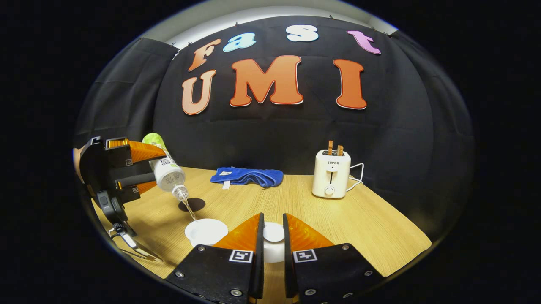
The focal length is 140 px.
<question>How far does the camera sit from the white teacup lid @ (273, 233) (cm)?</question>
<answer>11.0</answer>
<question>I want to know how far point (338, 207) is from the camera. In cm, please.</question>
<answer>32.5</answer>
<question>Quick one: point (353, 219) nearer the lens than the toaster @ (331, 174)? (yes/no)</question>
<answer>Yes</answer>
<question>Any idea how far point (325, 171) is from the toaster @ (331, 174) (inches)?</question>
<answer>0.9</answer>
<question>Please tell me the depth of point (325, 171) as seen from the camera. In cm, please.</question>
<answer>38.2</answer>
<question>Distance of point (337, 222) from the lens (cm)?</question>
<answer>25.7</answer>
